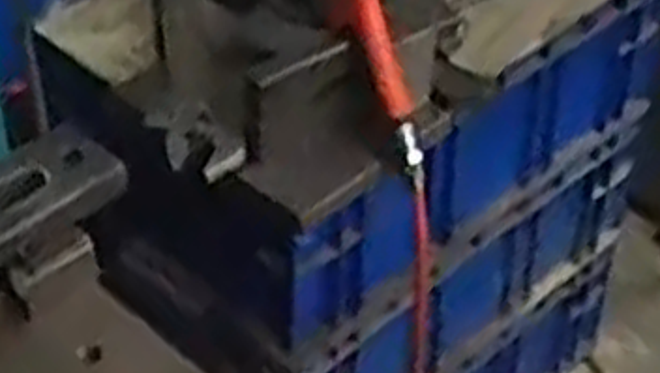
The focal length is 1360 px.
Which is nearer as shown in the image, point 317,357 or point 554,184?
point 317,357

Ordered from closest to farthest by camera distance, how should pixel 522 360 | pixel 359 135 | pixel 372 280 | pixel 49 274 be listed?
1. pixel 49 274
2. pixel 359 135
3. pixel 372 280
4. pixel 522 360

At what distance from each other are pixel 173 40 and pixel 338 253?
20.8 cm

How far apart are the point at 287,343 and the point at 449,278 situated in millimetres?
213

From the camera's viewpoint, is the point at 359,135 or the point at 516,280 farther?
the point at 516,280

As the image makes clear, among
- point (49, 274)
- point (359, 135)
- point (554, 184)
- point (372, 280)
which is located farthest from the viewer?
point (554, 184)

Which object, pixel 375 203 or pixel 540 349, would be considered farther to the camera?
pixel 540 349

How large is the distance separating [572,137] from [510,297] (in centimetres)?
17.6

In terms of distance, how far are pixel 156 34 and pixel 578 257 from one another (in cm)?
55.0

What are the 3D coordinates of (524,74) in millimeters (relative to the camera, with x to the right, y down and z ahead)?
(159, -92, 1120)

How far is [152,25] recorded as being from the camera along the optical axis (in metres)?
1.055

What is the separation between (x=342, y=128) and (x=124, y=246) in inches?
12.76

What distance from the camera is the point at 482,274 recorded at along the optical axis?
1.241 meters

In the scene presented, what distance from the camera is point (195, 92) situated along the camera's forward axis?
3.187 ft

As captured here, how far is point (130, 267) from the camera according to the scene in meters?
1.194

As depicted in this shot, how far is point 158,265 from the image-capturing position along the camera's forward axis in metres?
1.098

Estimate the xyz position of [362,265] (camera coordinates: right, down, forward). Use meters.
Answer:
(0.025, 0.061, 1.056)

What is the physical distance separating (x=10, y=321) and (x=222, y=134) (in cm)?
34.6

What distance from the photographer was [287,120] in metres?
0.938

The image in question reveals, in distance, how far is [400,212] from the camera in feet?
3.388

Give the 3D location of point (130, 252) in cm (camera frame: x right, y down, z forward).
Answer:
(-17.5, 5.8, 118.7)

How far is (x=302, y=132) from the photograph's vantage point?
0.942 meters

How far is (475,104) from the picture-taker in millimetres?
1072
